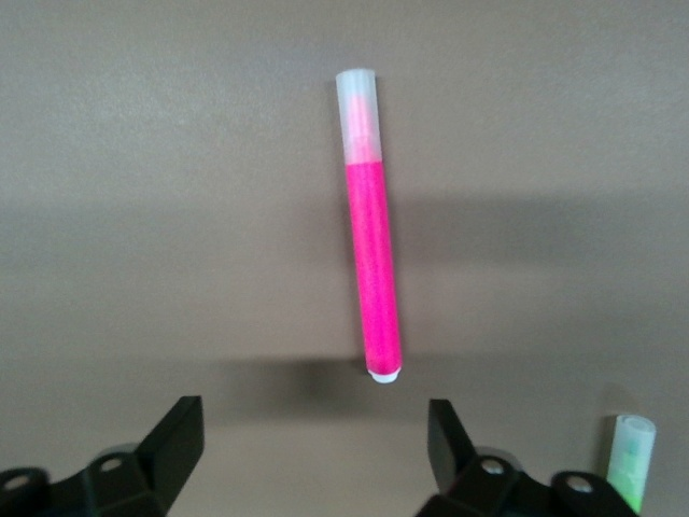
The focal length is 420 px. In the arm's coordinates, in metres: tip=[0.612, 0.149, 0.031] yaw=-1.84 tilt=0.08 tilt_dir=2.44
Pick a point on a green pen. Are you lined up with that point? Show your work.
Green pen: pixel (630, 458)
Spot straight below the gripper: (326, 370)
Error right in the image ≈ 0.144 m
Error up in the image ≈ -0.042 m
Image right, in the arm's axes = (cos(yaw), sin(yaw)) = (cos(-1.84), sin(-1.84)) = (-0.266, -0.964)
Image up, in the arm's axes = (-sin(yaw), cos(yaw)) = (0.964, -0.266)
Move = error right · image right + error up · image up = 0.144 · (-0.266, -0.964) + (-0.042) · (0.964, -0.266) = (-0.079, -0.128) m
New position = tip + move = (0.612, 0.149) + (-0.079, -0.128) = (0.533, 0.021) m
Distance to move = √((-0.079)² + (-0.128)²) = 0.150 m
Lined up (within 0.02 m)? 0.150 ≥ 0.02, so no
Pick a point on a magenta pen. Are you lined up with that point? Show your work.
Magenta pen: pixel (371, 248)
Spot straight below the gripper: (326, 370)
Error right in the image ≈ 0.021 m
Error up in the image ≈ 0.062 m
Image right, in the arm's axes = (cos(yaw), sin(yaw)) = (cos(-1.84), sin(-1.84)) = (-0.266, -0.964)
Image up, in the arm's axes = (-sin(yaw), cos(yaw)) = (0.964, -0.266)
Move = error right · image right + error up · image up = 0.021 · (-0.266, -0.964) + 0.062 · (0.964, -0.266) = (0.054, -0.037) m
New position = tip + move = (0.612, 0.149) + (0.054, -0.037) = (0.666, 0.112) m
Distance to move = √(0.054² + (-0.037)²) = 0.065 m
Lined up (within 0.02 m)? 0.065 ≥ 0.02, so no
